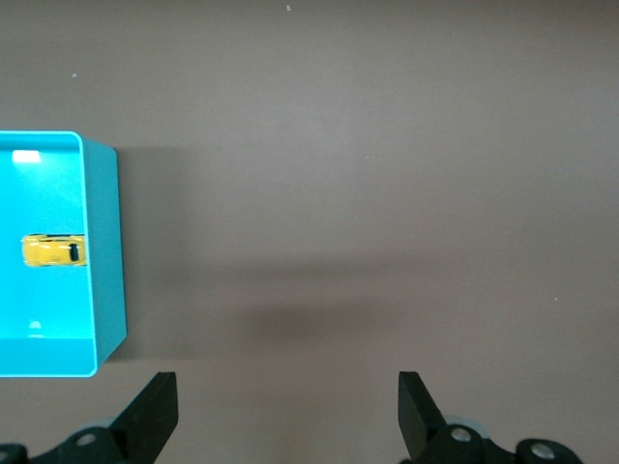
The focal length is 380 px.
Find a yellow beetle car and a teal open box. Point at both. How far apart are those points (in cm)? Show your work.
Yellow beetle car: pixel (55, 251), depth: about 55.1 cm
Teal open box: pixel (103, 251), depth: about 51.6 cm
Difference in the image plane: about 9.2 cm
Depth difference = 55.1 - 51.6 = 3.5 cm
Distance = sqrt(difference in the image plane^2 + depth difference^2) = sqrt(9.2^2 + 3.5^2) = 9.8 cm
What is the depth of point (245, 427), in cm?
61.8
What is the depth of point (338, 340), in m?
0.60
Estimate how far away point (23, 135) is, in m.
0.46
